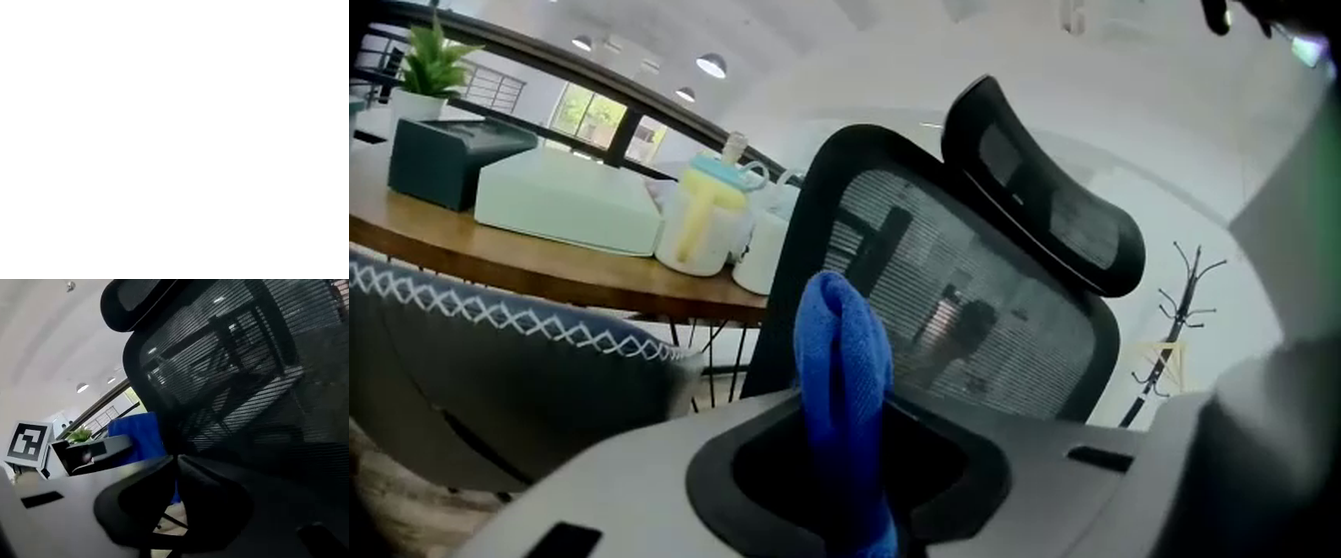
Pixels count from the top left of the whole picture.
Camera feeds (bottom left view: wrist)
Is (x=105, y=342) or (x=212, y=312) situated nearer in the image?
(x=212, y=312)

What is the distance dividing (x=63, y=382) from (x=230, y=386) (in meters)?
6.637

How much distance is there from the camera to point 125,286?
0.161m

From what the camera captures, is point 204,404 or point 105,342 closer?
point 204,404

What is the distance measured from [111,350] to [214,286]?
606.1 centimetres

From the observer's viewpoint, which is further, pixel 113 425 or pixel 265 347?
pixel 113 425

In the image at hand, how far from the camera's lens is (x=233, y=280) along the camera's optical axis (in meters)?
0.090

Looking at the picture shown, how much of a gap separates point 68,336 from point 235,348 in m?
4.800

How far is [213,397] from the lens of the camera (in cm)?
19.9

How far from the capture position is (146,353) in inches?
9.54

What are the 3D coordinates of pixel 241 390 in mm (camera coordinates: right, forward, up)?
(95, 164, 37)

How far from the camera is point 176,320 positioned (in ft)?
0.549

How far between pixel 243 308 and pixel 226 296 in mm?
27

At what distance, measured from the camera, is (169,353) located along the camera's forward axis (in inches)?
8.23

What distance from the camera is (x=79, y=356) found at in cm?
381.4

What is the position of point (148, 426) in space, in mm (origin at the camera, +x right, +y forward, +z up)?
(-47, 231, -16)

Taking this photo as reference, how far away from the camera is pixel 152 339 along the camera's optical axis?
0.214 m
